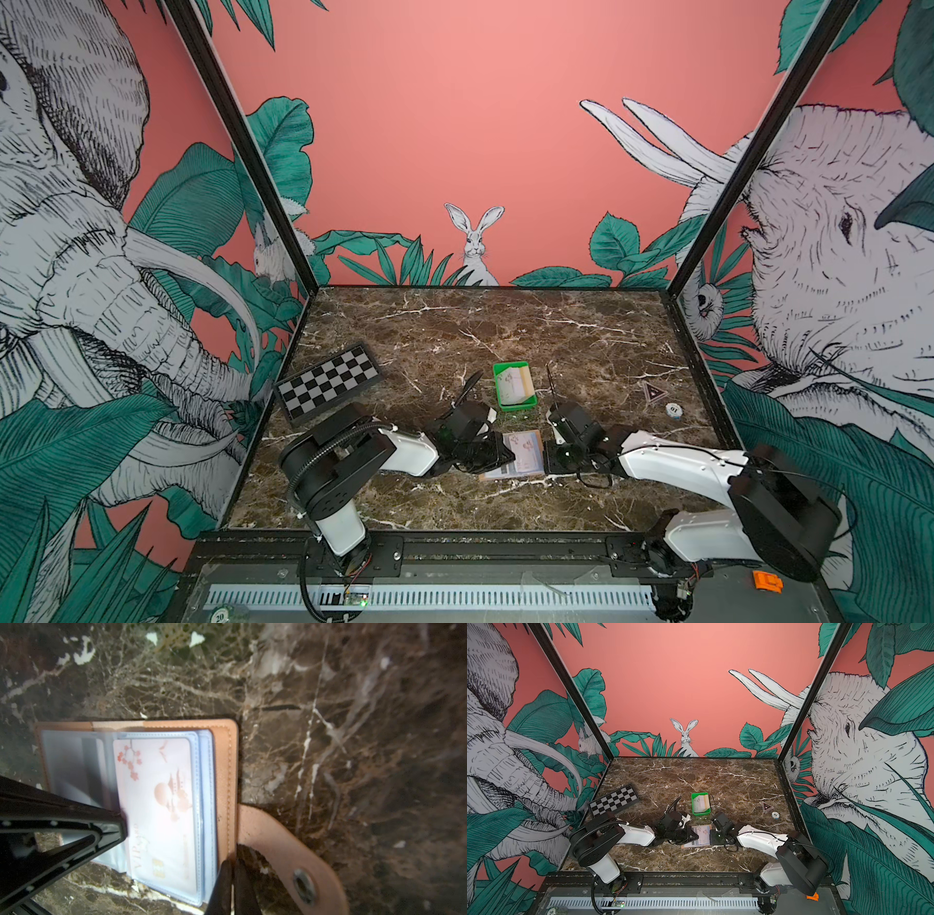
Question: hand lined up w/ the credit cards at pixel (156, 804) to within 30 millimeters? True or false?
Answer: False

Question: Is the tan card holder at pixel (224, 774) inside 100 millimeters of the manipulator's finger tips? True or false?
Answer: True

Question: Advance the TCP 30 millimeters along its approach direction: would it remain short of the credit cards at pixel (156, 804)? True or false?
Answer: False

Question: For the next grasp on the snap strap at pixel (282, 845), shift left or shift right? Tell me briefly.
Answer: Looks like right.

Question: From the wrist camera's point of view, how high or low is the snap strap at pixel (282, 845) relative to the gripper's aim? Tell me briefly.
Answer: 20 millimeters up relative to the gripper axis.

